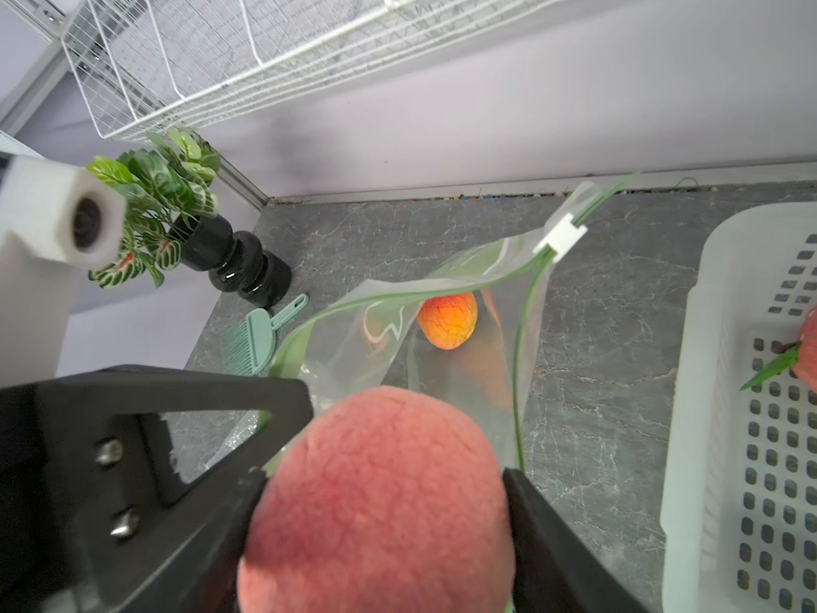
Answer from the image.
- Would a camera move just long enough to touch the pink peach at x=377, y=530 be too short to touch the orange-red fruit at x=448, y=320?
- yes
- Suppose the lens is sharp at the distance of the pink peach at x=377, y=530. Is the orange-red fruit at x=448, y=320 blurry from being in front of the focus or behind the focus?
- behind the focus
